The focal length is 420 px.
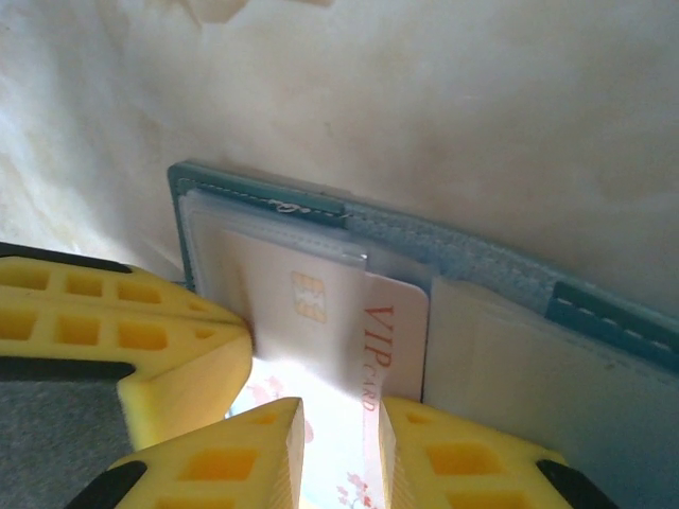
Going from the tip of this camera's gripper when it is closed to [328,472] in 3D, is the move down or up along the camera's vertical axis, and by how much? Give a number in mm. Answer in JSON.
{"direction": "down", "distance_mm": 27}

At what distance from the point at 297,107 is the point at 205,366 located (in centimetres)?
5.8

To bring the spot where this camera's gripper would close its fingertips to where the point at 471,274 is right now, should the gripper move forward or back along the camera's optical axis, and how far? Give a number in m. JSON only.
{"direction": "back", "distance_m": 0.019}

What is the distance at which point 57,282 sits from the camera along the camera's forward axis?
0.09 m

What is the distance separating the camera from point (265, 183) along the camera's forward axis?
97 millimetres

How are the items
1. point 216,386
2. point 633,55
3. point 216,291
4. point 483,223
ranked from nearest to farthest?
point 633,55
point 483,223
point 216,386
point 216,291

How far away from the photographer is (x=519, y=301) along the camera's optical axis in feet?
0.23

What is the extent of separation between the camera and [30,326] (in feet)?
0.27

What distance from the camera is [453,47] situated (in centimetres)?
6.3

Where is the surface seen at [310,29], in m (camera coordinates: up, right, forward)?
(0.042, -0.005, 0.075)

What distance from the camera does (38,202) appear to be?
189mm

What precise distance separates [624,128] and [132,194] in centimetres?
13.4

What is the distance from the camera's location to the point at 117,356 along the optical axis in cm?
7.9

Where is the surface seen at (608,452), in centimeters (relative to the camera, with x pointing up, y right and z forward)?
(-3.3, 4.6, 7.0)

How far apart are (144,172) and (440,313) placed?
0.324ft

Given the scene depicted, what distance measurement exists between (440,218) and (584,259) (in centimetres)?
2.4

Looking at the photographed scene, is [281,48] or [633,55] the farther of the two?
[281,48]

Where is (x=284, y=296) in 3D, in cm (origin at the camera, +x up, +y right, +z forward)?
(-0.9, -1.3, 10.3)

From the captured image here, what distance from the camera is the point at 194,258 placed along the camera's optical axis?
11.7 cm

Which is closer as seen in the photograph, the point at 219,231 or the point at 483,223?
the point at 483,223

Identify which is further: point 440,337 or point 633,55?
point 440,337

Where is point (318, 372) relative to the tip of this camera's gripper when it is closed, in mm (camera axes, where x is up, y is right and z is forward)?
(6, -6, 13)

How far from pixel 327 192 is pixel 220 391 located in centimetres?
5.4

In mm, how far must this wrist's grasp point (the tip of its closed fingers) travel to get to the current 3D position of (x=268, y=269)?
38

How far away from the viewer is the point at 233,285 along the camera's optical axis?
0.11 metres

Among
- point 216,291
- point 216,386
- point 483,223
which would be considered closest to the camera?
point 483,223

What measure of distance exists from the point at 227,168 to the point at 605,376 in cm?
9.0
